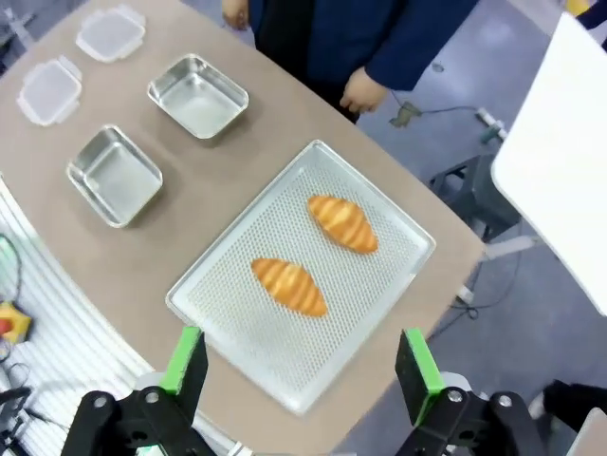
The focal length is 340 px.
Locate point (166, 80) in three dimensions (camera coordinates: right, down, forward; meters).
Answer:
(-0.274, -0.307, 0.599)

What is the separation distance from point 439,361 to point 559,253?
1.00 m

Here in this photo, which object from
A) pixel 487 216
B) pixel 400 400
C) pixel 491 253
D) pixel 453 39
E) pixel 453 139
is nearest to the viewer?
pixel 491 253

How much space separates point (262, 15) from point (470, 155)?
58.47 inches

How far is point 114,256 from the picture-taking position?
55.6 centimetres

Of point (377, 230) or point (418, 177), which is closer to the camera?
point (377, 230)

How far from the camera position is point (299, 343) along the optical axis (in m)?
0.57

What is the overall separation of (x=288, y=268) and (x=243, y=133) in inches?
10.85

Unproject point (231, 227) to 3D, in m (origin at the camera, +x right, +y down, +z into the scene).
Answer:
(-0.125, -0.012, 0.585)

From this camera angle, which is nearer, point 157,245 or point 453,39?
point 157,245

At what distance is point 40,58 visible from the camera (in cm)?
61.4

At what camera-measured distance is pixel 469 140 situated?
1755mm

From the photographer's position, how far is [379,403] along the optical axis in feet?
4.73

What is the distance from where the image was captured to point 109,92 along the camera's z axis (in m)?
0.62

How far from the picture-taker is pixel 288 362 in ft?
1.83

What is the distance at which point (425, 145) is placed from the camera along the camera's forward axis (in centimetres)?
170.5

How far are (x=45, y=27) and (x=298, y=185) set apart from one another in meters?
2.30

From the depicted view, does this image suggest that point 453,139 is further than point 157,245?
Yes

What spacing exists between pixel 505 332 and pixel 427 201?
1367 millimetres

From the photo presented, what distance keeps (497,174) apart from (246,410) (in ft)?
2.35

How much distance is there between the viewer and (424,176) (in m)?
1.67

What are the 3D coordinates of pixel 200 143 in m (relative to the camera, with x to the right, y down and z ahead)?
(-0.196, -0.172, 0.617)

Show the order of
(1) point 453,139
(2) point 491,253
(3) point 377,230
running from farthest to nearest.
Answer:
(1) point 453,139, (2) point 491,253, (3) point 377,230
